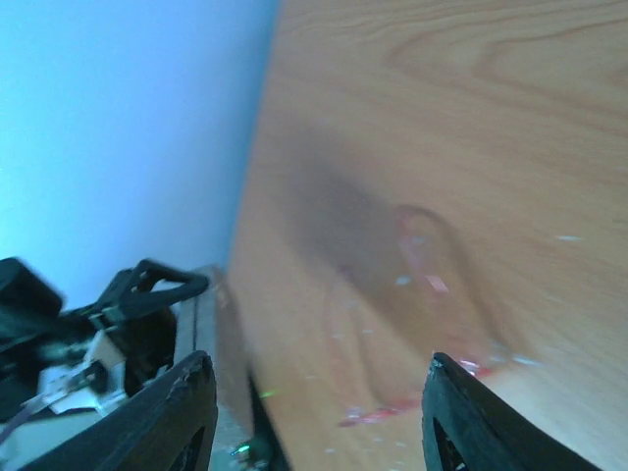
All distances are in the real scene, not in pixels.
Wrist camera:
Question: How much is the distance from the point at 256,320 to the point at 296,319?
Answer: 14.6 cm

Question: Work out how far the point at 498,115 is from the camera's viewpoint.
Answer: 25.3 cm

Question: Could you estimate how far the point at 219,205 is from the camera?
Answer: 76.2 cm

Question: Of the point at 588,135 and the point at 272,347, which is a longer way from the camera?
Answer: the point at 272,347

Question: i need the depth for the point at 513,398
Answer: 23.8 cm

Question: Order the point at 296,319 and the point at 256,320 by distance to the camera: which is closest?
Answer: the point at 296,319

